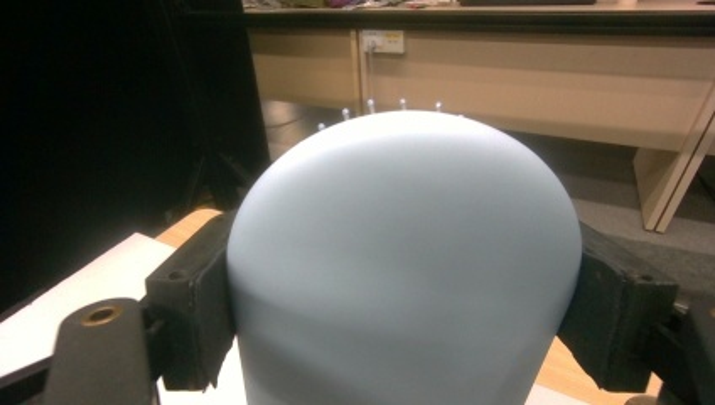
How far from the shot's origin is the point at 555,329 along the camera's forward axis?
0.081m

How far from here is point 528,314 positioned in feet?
0.245

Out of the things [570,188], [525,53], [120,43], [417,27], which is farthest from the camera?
[570,188]

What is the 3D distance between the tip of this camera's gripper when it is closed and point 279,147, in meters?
2.129

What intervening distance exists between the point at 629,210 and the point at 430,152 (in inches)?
71.75

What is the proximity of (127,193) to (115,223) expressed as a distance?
110 millimetres

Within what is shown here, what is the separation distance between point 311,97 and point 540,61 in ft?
3.263

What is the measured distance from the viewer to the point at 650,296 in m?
0.066

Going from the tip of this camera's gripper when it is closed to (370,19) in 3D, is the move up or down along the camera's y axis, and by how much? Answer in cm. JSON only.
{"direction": "up", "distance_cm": 48.4}

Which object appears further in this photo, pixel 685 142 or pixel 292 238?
pixel 685 142

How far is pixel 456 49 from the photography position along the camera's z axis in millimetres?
1388

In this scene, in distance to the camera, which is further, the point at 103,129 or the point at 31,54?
the point at 103,129

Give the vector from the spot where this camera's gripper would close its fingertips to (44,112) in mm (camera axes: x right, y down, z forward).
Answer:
(-861, -253, 880)

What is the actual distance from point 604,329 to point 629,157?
7.394 feet

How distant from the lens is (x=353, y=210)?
2.75 inches

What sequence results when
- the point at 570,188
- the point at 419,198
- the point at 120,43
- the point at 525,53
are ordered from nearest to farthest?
the point at 419,198 < the point at 120,43 < the point at 525,53 < the point at 570,188

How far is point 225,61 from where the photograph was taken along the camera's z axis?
1.252 metres

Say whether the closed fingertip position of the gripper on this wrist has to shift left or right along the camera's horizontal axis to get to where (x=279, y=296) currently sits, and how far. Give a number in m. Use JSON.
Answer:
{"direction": "left", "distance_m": 0.025}

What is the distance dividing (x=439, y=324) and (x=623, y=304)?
0.111 feet

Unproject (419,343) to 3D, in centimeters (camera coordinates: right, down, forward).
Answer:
(1.2, 2.8, 7.4)

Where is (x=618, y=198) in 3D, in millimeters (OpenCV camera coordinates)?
(1132, -18, 1578)

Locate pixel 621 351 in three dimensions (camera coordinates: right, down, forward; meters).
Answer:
(0.051, 0.029, 0.070)

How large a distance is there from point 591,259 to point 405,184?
4.3 centimetres

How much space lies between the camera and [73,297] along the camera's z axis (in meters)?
0.377

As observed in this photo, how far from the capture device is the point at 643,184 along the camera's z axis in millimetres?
1547

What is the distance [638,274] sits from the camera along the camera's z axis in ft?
0.223

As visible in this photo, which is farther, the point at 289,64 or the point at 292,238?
the point at 289,64
